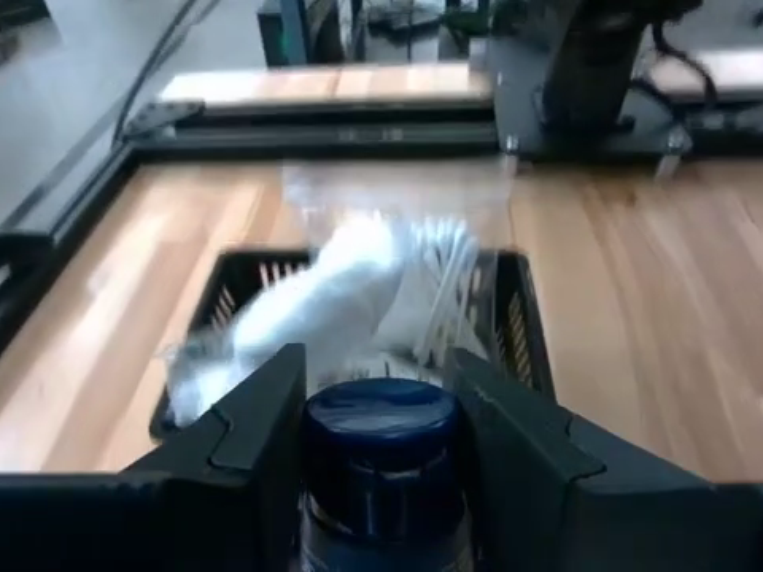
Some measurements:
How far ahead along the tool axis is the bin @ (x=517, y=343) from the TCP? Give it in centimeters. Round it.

11 cm

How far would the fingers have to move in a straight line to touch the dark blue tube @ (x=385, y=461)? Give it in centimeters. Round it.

3 cm

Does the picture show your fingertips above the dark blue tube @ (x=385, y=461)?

yes

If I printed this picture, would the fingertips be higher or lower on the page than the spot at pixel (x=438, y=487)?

higher

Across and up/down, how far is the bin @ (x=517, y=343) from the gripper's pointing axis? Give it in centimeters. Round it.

7 cm right / 4 cm down

